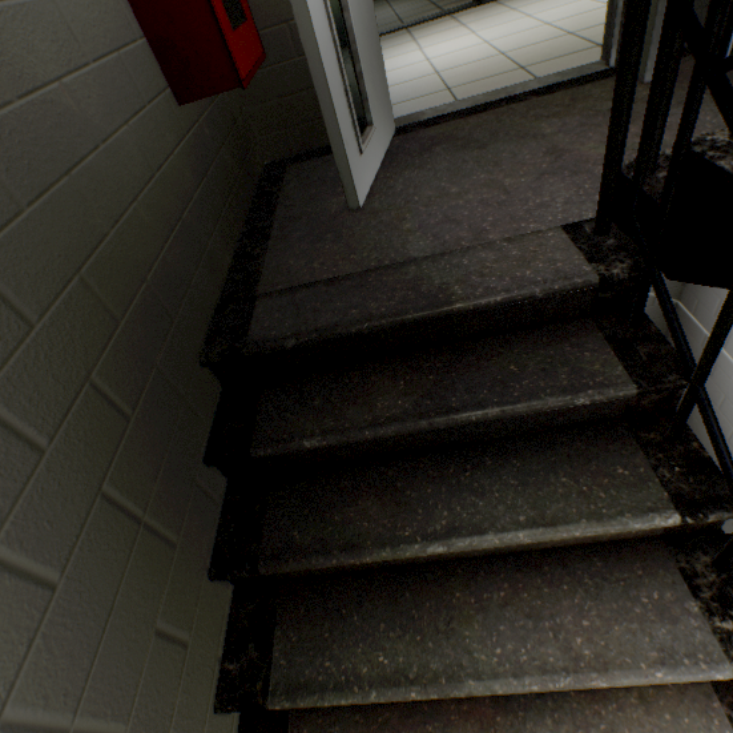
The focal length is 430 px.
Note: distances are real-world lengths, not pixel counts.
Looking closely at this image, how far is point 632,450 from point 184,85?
207 centimetres

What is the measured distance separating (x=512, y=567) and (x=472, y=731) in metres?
0.44

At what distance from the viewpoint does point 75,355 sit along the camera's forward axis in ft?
3.16

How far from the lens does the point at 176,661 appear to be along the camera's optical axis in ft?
3.71

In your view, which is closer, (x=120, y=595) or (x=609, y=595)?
(x=120, y=595)

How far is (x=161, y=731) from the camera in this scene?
1.04 m

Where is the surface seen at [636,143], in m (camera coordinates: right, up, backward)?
(1.15, 0.96, -1.80)

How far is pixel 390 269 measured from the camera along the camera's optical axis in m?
1.59

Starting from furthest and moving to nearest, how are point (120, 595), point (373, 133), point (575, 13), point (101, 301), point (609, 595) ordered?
1. point (575, 13)
2. point (373, 133)
3. point (609, 595)
4. point (101, 301)
5. point (120, 595)

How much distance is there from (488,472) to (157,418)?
3.29ft

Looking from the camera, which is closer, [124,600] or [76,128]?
[124,600]

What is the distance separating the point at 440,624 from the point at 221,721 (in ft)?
2.30

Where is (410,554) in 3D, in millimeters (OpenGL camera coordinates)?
(124, -532, -1248)

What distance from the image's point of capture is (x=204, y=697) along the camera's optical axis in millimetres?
1219

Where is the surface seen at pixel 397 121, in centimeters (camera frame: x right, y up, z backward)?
(20, 160, -270)

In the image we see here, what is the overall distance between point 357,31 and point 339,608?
7.77 feet

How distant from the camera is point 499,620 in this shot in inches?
48.7

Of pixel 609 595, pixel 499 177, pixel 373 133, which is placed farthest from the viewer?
pixel 373 133

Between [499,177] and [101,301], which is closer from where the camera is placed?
[101,301]

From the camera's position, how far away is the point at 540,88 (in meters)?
2.49

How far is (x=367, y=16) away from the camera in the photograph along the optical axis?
6.72 feet

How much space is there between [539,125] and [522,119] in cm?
15

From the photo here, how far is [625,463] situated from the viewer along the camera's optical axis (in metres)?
1.27
